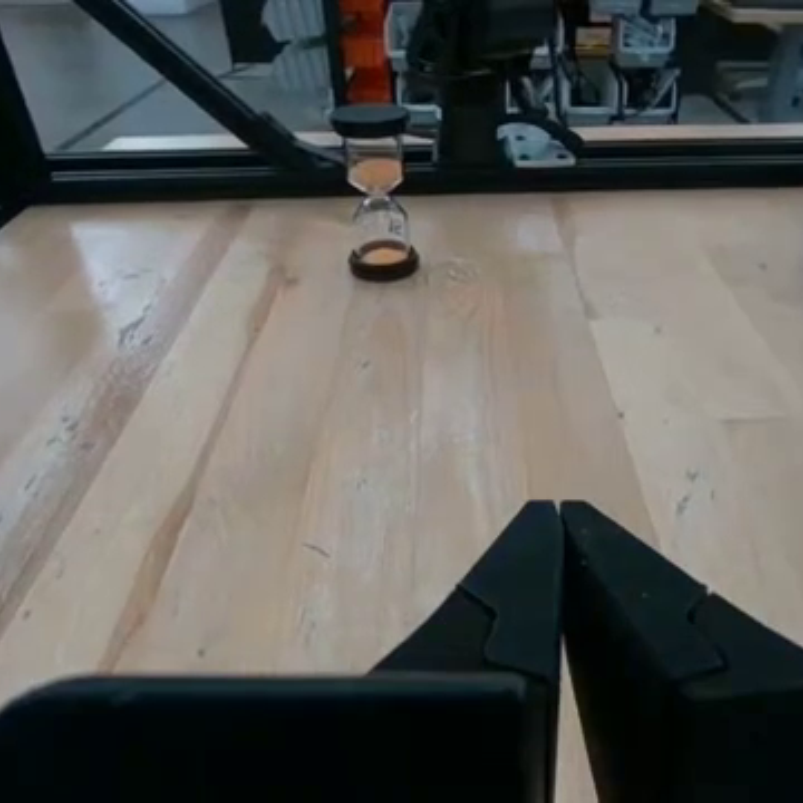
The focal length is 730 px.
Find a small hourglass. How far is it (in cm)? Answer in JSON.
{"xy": [371, 123], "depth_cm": 41.4}
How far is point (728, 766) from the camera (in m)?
0.048
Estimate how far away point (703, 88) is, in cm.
352.5
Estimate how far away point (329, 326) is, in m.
0.422
